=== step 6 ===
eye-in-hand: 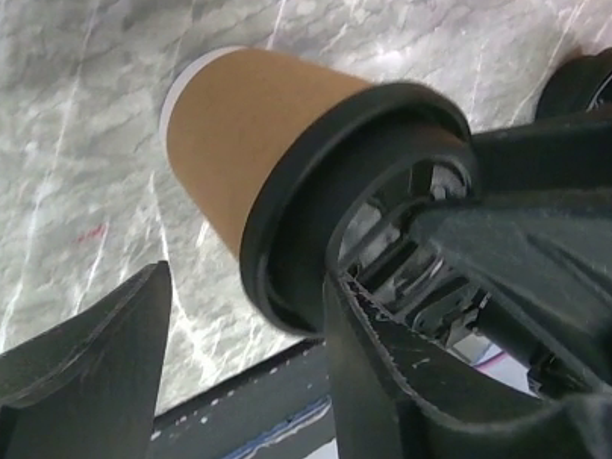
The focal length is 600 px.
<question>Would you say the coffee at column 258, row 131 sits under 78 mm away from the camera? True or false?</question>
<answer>False</answer>
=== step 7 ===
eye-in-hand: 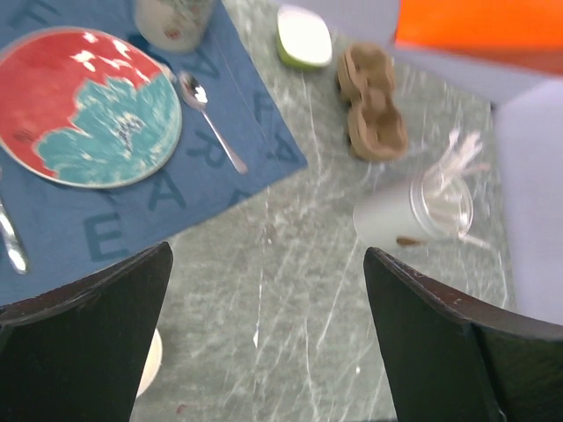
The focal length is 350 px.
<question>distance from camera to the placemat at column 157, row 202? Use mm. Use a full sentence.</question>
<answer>Along the camera's viewing axis, the placemat at column 157, row 202 is 459 mm out.</answer>
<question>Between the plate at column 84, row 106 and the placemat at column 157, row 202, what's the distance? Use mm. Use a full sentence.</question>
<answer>Going straight from the plate at column 84, row 106 to the placemat at column 157, row 202 covers 153 mm.</answer>
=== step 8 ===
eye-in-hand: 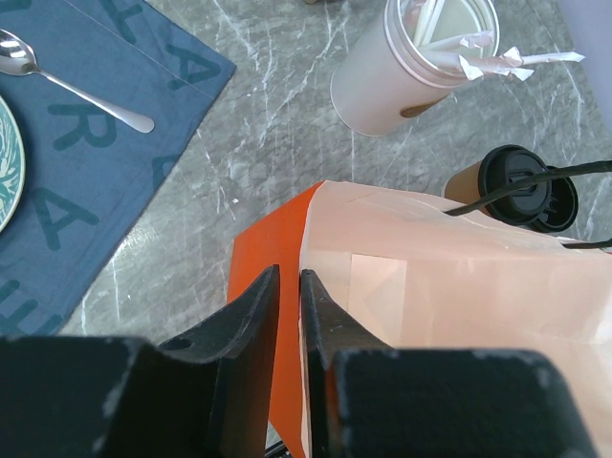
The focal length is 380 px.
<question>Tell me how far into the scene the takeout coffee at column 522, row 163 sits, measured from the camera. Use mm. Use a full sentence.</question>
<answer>The distance from the camera to the takeout coffee at column 522, row 163 is 391 mm.</answer>
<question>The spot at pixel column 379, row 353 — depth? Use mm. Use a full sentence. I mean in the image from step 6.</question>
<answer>The z-distance from the camera to the spot at pixel column 379, row 353 is 92 mm.</answer>
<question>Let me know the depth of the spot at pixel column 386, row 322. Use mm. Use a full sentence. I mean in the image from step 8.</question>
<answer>In camera coordinates, the spot at pixel column 386, row 322 has a depth of 384 mm.</answer>
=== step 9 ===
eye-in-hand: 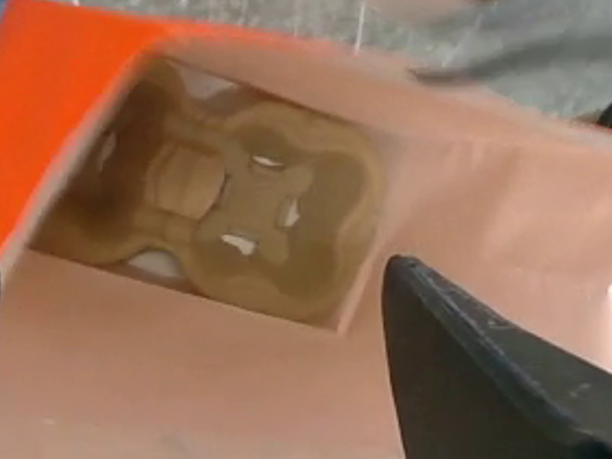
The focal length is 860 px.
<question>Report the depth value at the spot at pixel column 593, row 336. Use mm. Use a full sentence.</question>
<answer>Seen from the camera, the spot at pixel column 593, row 336 lies at a depth of 296 mm.</answer>
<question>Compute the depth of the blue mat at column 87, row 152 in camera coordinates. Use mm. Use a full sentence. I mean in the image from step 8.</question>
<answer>The estimated depth of the blue mat at column 87, row 152 from the camera is 361 mm.</answer>
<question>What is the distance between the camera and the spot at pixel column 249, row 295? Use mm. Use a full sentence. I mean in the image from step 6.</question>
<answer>The spot at pixel column 249, row 295 has a depth from the camera of 177 mm.</answer>
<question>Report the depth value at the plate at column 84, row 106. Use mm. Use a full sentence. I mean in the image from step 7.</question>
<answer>Along the camera's viewing axis, the plate at column 84, row 106 is 439 mm out.</answer>
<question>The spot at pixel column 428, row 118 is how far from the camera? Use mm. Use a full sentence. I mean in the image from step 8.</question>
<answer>The camera depth at the spot at pixel column 428, row 118 is 488 mm.</answer>
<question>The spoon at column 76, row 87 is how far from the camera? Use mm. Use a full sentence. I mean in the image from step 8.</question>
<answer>The distance between the lens and the spoon at column 76, row 87 is 364 mm.</answer>
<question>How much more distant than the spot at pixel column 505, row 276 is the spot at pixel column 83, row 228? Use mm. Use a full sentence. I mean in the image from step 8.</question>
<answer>Along the optical axis, the spot at pixel column 83, row 228 is offset behind the spot at pixel column 505, row 276 by 67 mm.</answer>
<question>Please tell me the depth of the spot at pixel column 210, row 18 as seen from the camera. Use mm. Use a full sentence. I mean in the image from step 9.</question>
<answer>The camera sees the spot at pixel column 210, row 18 at a depth of 473 mm.</answer>
